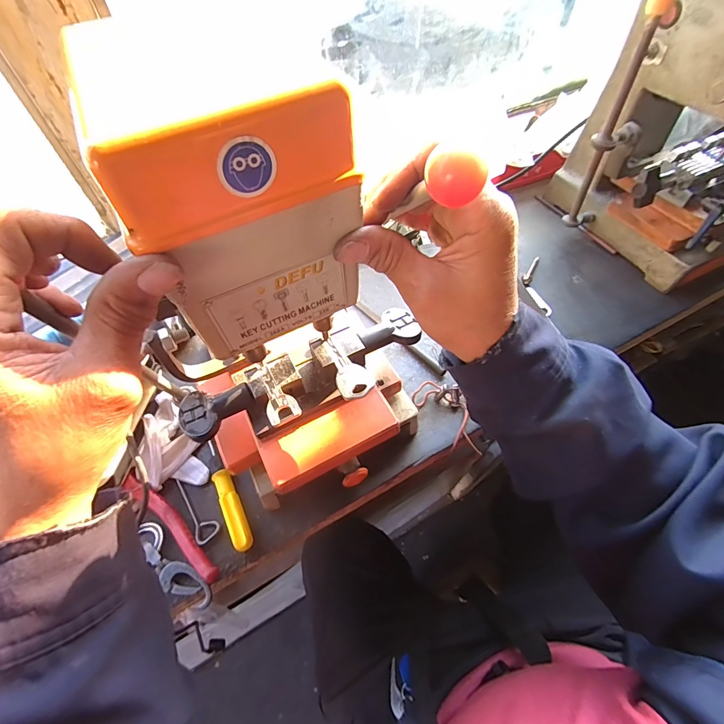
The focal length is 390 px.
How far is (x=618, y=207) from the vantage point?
453 millimetres

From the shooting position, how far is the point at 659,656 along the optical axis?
24.8 centimetres

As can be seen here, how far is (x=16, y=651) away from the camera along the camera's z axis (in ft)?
0.481

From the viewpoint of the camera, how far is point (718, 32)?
12.84 inches

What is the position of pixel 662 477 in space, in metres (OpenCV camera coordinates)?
(0.199, 0.077, 0.255)

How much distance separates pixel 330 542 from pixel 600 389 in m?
0.466

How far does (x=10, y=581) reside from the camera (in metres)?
0.146

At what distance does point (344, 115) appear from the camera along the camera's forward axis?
16.2cm

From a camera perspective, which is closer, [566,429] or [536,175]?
[566,429]

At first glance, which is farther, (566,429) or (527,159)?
(527,159)

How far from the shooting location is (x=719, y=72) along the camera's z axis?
0.336 metres

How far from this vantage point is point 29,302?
0.631 feet

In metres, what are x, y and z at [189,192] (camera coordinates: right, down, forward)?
(-0.069, -0.068, 0.154)

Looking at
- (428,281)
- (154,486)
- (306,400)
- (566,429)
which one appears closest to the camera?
(428,281)

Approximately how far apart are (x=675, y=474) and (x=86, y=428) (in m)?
0.336

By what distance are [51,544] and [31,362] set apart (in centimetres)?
7.2

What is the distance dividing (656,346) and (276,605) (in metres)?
0.793

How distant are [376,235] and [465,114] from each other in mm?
651

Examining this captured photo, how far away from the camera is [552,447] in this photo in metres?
0.251

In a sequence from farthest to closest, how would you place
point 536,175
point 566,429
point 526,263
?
point 536,175, point 526,263, point 566,429

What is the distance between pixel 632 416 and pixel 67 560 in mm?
302

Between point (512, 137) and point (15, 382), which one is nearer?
point (15, 382)

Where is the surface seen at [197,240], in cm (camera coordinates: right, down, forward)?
(-7.1, -5.2, 16.6)
